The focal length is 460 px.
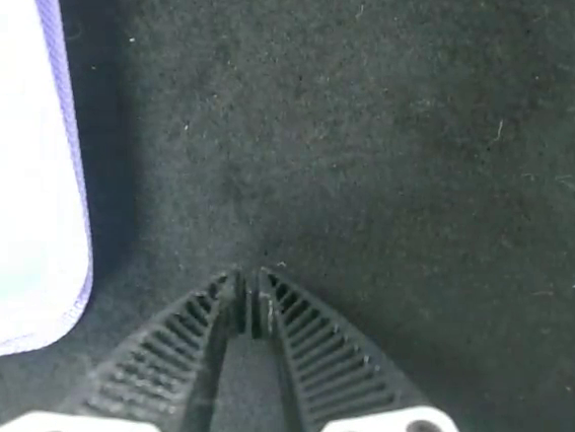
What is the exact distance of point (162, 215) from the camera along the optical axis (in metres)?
0.14

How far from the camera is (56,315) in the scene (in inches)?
5.58

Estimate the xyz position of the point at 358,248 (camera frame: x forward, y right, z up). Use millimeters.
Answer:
(143, 22, -10)

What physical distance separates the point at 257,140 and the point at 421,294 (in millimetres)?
70

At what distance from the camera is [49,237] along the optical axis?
0.14m

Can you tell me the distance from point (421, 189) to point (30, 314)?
12.8 centimetres

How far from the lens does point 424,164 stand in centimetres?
14.4

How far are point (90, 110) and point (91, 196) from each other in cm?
2.7

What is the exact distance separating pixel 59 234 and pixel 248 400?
0.08 metres

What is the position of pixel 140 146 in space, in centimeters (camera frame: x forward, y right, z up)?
(14.5, -4.7, 2.2)

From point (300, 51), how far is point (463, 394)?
11.8 cm

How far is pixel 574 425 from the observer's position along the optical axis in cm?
14.0

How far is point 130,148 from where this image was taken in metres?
0.14

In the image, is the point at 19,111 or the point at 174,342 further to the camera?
the point at 19,111

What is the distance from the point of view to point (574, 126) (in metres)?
0.14

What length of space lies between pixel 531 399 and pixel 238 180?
112 millimetres

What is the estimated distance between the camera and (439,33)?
14.6 cm

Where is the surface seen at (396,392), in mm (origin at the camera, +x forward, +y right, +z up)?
(88, 21, -34)

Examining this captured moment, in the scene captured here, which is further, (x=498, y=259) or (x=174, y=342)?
(x=498, y=259)

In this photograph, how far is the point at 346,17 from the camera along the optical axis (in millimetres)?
147

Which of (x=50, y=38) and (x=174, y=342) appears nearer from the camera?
(x=174, y=342)
